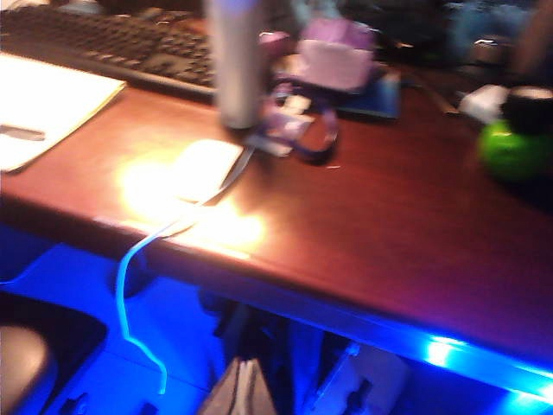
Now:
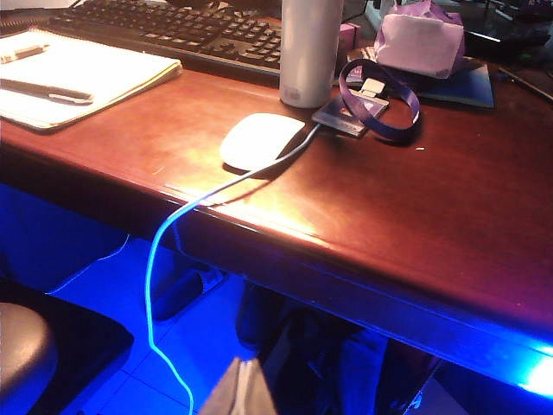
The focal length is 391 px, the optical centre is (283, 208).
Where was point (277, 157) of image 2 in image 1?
[221, 186]
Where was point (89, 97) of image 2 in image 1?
[42, 132]
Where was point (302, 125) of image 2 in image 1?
[239, 152]
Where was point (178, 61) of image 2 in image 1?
[122, 83]
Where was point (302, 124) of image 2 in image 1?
[239, 151]
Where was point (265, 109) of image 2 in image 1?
[206, 133]
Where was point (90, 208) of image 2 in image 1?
[62, 238]
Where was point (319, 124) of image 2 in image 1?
[253, 148]
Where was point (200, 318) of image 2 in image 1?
[162, 294]
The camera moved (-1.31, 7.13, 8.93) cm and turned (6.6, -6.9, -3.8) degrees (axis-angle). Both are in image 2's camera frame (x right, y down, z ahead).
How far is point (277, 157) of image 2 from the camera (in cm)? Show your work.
In image 1: (221, 186)
Lens distortion: small
Corrected for the turn = (221, 186) rotated by (-6.6, 6.9, 3.8) degrees = (269, 229)
Disparity in y = 229 - 157 = 72 px
Pixels from centre = 229 - 208 = 21 px
Depth = (focal length * move down - pixels from centre * move ahead) / disparity = (391 * 7.13 - 21 * 8.93) / 72 = (2787.83 - 187.53) / 72 = 2600.3 / 72 = 36.1 cm
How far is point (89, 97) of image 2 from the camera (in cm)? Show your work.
In image 1: (42, 132)
Lens distortion: small
Corrected for the turn = (42, 132) rotated by (-6.6, 6.9, 3.8) degrees = (110, 168)
Disparity in y = 168 - 97 = 71 px
Pixels from centre = 168 - 208 = -40 px
Depth = (focal length * move down - pixels from centre * move ahead) / disparity = (391 * 7.13 - (-40) * 8.93) / 71 = (2787.83 - (-357.2)) / 71 = 3145.03 / 71 = 44.3 cm
